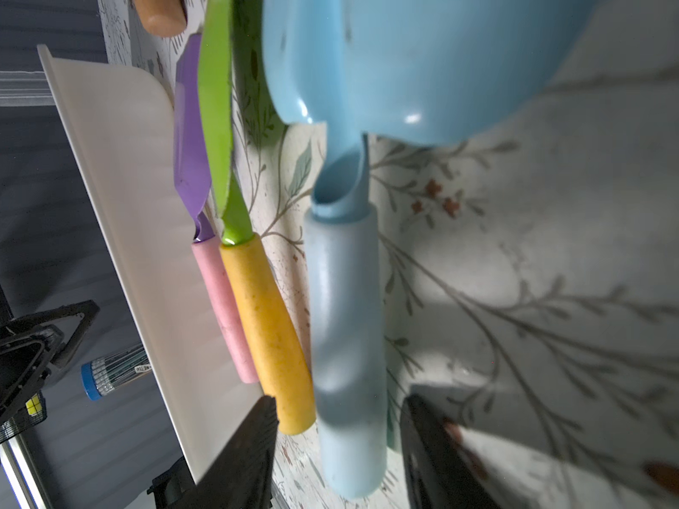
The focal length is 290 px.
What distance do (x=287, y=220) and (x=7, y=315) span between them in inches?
30.06

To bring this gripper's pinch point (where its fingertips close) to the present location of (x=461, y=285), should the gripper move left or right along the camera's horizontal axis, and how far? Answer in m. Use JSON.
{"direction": "right", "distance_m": 0.026}

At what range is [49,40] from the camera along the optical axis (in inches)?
20.86

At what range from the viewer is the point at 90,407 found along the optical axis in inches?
25.42

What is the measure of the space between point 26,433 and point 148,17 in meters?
0.83

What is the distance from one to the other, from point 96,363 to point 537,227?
72.0 cm

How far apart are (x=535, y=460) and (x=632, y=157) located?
6.0 centimetres

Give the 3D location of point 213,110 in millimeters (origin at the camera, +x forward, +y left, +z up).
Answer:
(81, 36, 38)

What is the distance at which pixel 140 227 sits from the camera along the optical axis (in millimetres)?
205

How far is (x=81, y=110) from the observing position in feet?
0.61

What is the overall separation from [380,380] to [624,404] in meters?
0.05

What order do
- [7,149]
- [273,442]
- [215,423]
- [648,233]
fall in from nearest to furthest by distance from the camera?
1. [648,233]
2. [273,442]
3. [215,423]
4. [7,149]

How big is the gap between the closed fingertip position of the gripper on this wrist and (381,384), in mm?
24

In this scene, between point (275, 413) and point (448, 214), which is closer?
point (448, 214)

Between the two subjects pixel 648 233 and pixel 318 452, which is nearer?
pixel 648 233

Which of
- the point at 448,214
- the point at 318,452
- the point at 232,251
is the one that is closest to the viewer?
the point at 448,214

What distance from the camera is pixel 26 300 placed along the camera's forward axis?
603mm

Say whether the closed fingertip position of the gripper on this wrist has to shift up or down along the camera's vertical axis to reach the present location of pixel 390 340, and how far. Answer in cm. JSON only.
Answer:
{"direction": "up", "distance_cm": 2.3}

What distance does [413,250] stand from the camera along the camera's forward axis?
7.3 cm

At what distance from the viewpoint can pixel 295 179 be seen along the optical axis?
111 mm

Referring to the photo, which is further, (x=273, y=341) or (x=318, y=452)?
(x=318, y=452)

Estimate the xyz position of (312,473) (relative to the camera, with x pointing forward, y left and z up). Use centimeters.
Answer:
(21.8, 2.0, -15.4)

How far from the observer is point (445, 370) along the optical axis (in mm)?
77

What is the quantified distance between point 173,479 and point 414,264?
597 millimetres

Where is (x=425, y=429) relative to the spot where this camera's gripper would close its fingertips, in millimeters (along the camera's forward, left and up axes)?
(-19, -22, 5)

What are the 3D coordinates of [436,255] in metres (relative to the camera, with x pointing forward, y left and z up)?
(0.068, -0.023, 0.000)

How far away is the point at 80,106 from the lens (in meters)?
0.19
